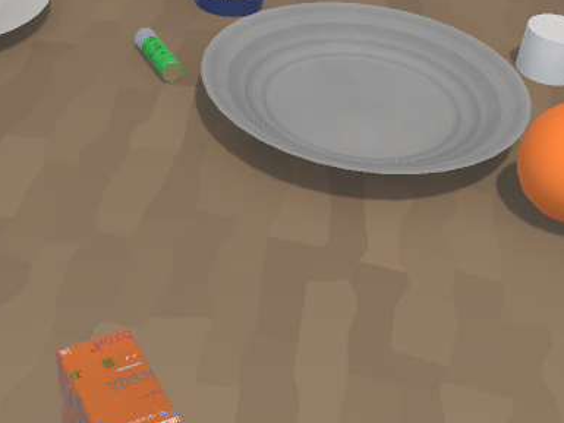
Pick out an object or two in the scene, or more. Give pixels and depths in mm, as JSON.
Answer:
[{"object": "battery", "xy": [158, 54], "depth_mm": 591}, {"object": "cylinder", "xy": [553, 49], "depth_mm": 620}]

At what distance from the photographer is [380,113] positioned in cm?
57.8

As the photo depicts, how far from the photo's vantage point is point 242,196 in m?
0.503

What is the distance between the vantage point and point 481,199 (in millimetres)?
522

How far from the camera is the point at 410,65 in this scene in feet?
2.054

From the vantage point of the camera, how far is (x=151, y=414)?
0.293 meters

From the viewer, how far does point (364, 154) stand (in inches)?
21.25

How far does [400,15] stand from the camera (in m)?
0.647

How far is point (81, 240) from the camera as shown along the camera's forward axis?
461 millimetres
